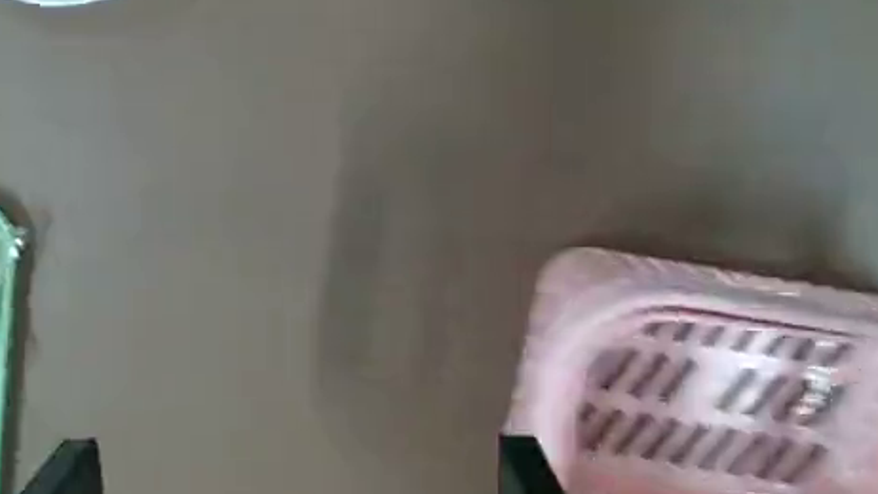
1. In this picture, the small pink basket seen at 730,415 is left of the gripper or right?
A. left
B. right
B.
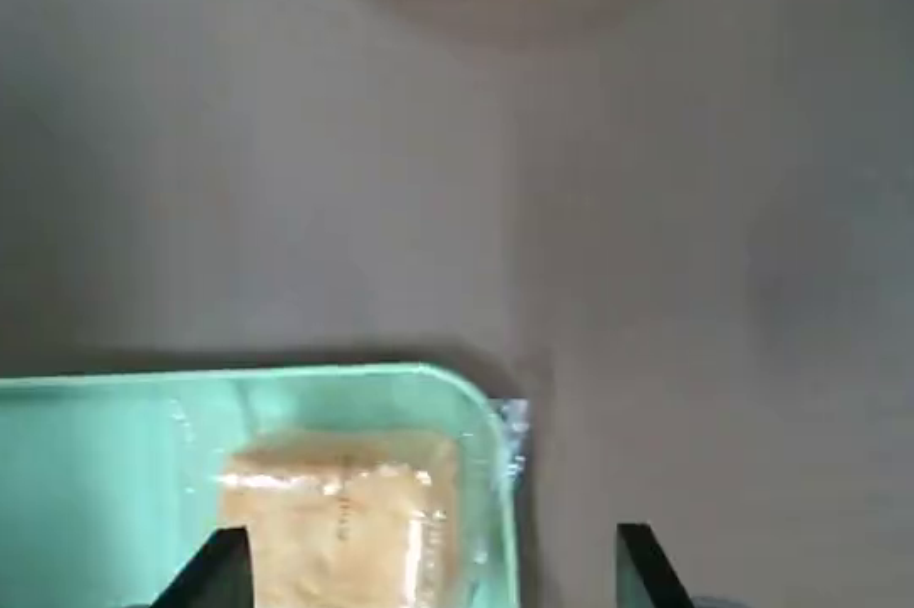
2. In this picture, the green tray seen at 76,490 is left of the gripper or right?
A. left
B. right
A.
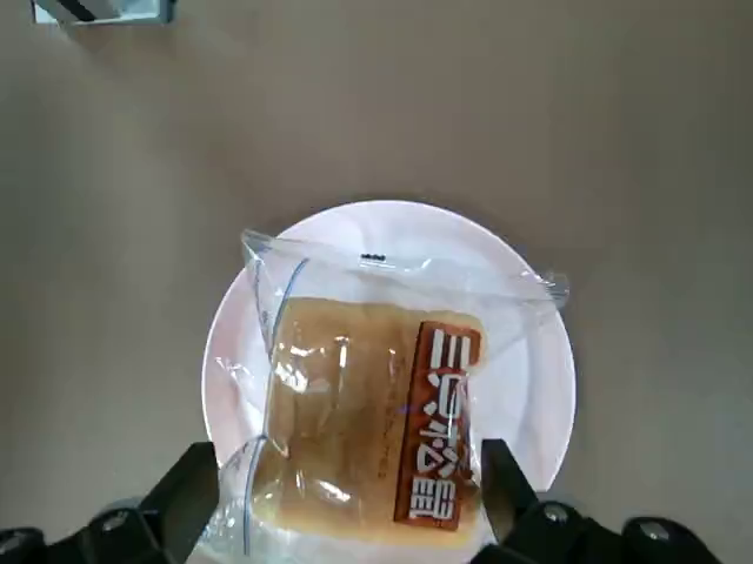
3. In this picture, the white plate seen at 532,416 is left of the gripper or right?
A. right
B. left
A.
